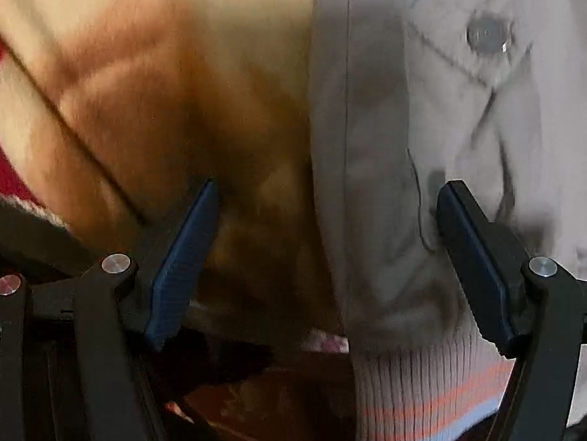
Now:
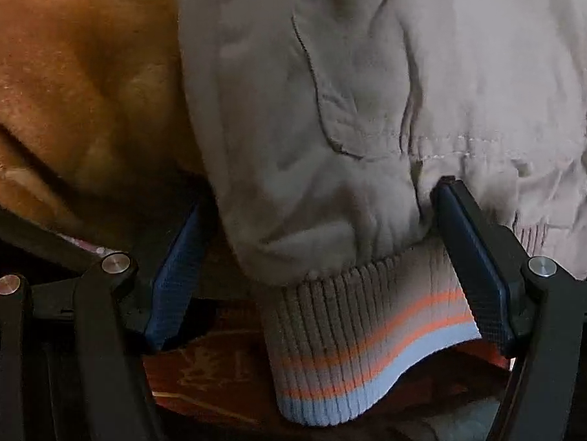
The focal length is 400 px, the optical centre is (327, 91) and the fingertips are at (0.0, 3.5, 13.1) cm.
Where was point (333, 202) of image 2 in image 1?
[427, 290]
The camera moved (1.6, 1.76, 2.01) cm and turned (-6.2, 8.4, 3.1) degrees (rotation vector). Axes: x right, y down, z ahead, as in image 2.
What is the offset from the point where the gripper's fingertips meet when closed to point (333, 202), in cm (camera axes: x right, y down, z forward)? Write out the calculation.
In image 1: (427, 290)
Lens distortion: too large to triangulate
Estimated depth ≈ 9.6 cm
Right of the camera = (x − centre x) × depth / focal length = (333 − 327) × 9.6 / 400 = 0.1 cm
Down from the camera = (y − centre y) × depth / focal length = (202 − 91) × 9.6 / 400 = 2.7 cm
From the fingertips = (right, down, depth) − fingertips = (0.1, 2.7, 9.6) − (0.0, 3.5, 13.1) = (0.1, -0.8, -3.5) cm
Between the fingers? maybe
